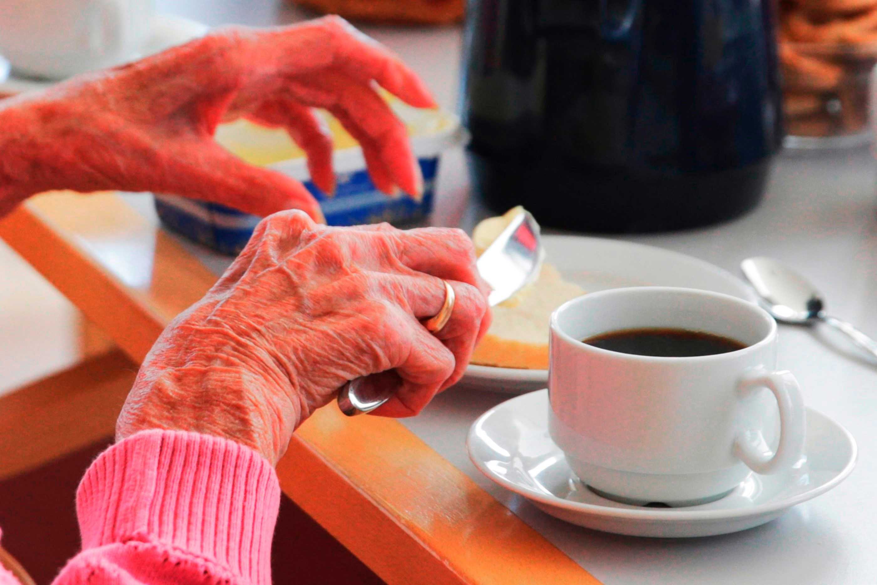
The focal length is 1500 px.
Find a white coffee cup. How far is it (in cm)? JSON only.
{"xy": [671, 397], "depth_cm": 54.4}
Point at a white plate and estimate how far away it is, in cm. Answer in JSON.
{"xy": [569, 501], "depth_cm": 55.8}
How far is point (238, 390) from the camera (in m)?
0.558
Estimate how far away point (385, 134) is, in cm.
80.7
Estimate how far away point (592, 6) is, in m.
0.791
